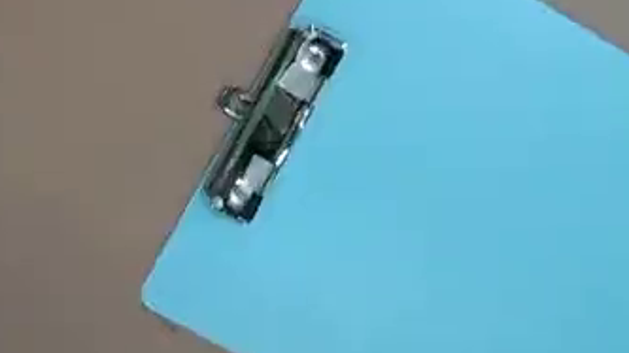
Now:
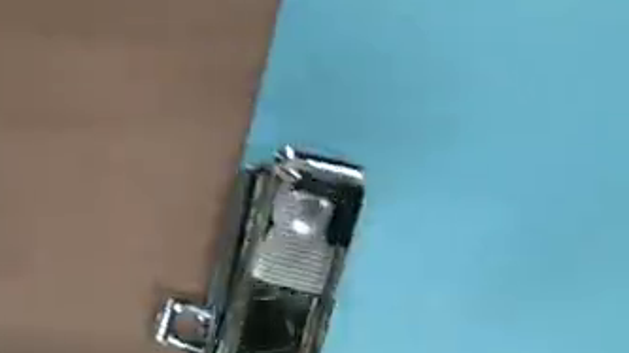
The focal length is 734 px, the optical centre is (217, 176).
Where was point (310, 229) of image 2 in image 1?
[312, 66]
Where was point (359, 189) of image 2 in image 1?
[342, 52]
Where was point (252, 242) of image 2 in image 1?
[281, 67]
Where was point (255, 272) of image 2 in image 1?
[279, 82]
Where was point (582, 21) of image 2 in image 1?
[464, 3]
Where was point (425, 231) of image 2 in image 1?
[365, 86]
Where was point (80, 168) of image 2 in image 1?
[207, 8]
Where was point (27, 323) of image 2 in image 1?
[155, 80]
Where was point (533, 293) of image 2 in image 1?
[409, 132]
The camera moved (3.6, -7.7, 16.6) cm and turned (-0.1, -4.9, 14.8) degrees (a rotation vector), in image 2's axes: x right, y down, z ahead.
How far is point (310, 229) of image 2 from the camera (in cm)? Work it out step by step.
Match in image 1: (312, 66)
Lens distortion: small
With the camera's turn undone = (312, 66) rotated by (0.1, 4.9, -14.8) degrees = (344, 34)
Parallax in y = 34 − 229 = -195 px
Pixels from centre = 34 − 176 = -142 px
Depth = (focal length × move down − pixels from centre × move ahead) ÷ parallax = (734 × (-7.7) − (-142) × 16.6) ÷ (-195) = (-5651.8 − (-2357.2)) ÷ (-195) = -3294.6 ÷ (-195) = 16.9 cm
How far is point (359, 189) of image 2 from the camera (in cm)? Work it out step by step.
Match in image 1: (342, 52)
Lens distortion: small
With the camera's turn undone = (342, 52) rotated by (0.1, 4.9, -14.8) degrees = (370, 12)
Parallax in y = 12 − 189 = -177 px
Pixels from centre = 12 − 176 = -164 px
Depth = (focal length × move down − pixels from centre × move ahead) ÷ parallax = (734 × (-7.7) − (-164) × 16.6) ÷ (-177) = (-5651.8 − (-2722.4)) ÷ (-177) = -2929.4 ÷ (-177) = 16.6 cm
